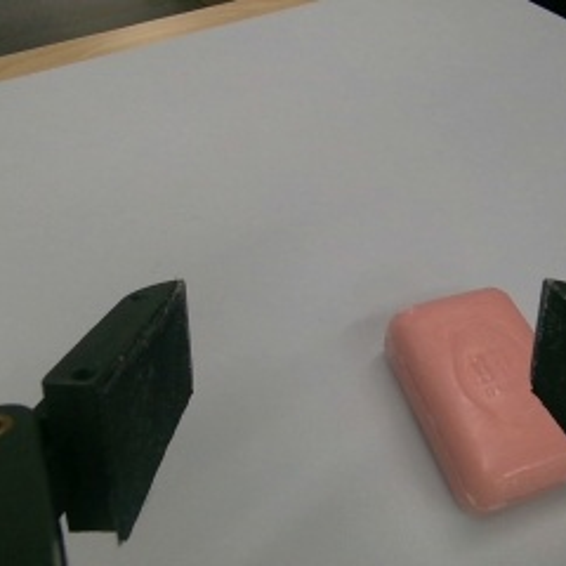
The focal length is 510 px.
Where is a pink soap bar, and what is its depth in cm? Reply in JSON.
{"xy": [461, 338], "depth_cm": 19.0}
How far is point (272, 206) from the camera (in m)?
0.269
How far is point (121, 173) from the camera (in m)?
0.279
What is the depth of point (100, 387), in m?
0.066
